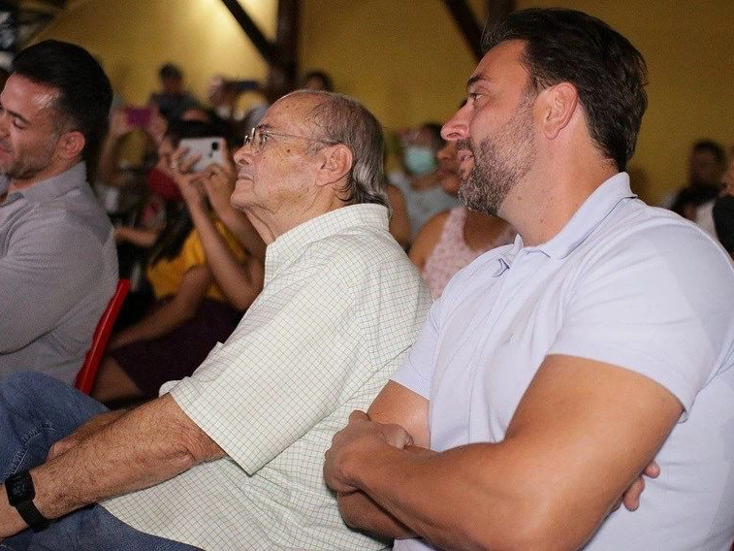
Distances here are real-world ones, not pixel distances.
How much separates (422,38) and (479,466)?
7.98m

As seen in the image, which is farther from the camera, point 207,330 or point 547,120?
point 207,330

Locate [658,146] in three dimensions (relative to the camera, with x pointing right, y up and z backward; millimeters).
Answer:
(2431, 1070, -7369)

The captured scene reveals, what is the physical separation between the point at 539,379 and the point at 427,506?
0.71 ft

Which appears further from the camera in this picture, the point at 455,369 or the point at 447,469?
the point at 455,369

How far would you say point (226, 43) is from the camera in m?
9.97

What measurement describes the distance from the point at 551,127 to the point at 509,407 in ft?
1.46

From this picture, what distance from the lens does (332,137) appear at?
1.93 meters

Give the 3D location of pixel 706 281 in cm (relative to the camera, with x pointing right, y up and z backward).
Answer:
(43, -1, -112)

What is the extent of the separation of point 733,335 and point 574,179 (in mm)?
346

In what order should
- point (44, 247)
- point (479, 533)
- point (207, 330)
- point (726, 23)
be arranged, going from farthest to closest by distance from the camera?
1. point (726, 23)
2. point (207, 330)
3. point (44, 247)
4. point (479, 533)

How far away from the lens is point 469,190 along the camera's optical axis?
1474 millimetres

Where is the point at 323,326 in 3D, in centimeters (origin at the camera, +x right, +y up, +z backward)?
(-8, -9, -153)

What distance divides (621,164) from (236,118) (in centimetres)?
708

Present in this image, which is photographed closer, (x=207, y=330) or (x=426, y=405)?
(x=426, y=405)

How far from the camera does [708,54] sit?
715 cm

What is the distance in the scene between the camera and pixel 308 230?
177 cm

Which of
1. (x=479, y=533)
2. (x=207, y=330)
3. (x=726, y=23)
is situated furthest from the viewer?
(x=726, y=23)

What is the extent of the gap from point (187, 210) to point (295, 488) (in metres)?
2.25

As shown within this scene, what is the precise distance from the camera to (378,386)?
1.63 m

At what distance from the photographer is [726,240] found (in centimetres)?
285

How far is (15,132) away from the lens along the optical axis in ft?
7.92

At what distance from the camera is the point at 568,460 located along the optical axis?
3.33 ft
